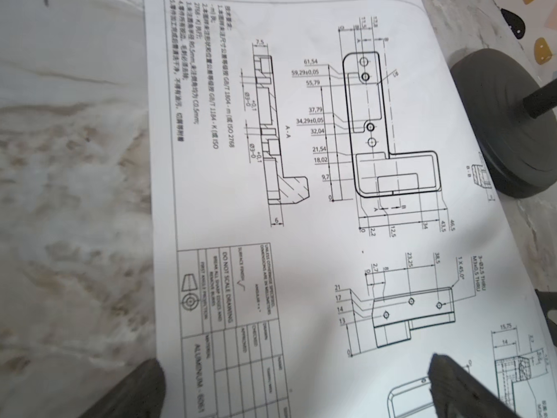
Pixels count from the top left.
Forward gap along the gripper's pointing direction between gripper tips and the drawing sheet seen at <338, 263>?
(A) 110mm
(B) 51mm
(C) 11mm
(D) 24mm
B
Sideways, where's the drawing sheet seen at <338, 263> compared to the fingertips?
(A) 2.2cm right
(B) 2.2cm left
A
